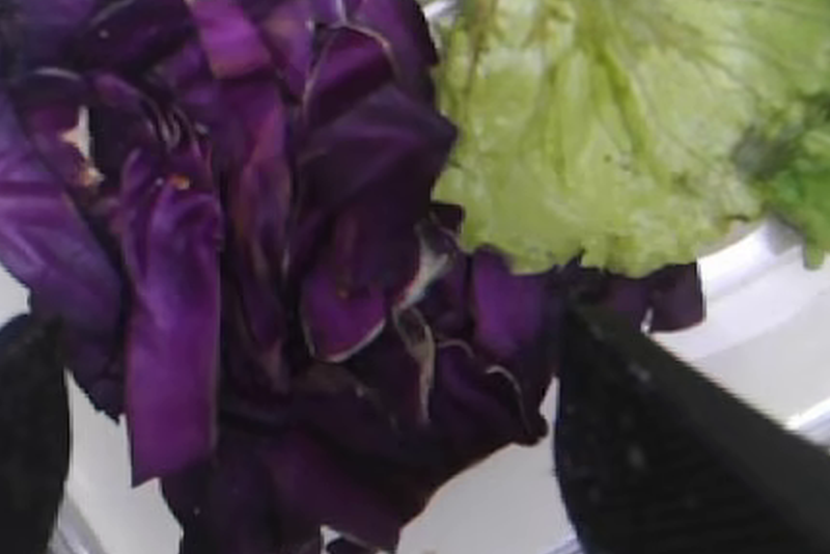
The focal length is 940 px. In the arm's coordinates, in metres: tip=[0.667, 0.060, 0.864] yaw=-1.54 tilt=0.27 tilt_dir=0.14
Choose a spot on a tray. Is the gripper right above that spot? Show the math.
Tray: at (821, 346)
Where the gripper would land: (318, 287)
Gap right in the image ≈ 0.099 m
Gap up in the image ≈ -0.017 m
Image right, in the arm's axes = (cos(yaw), sin(yaw)) = (cos(-1.54), sin(-1.54)) = (0.031, -1.000)
Image up, in the arm's axes = (-sin(yaw), cos(yaw)) = (1.000, 0.031)
Move = gap right · image right + gap up · image up = 0.099 · (0.031, -1.000) + (-0.017) · (1.000, 0.031) = (-0.014, -0.100) m
Goal = tip + move = (0.667, 0.060) + (-0.014, -0.100) = (0.653, -0.040) m
Length of the move = √((-0.014)² + (-0.100)²) = 0.101 m
Lined up (within 0.02 m)? 0.101 ≥ 0.02, so no
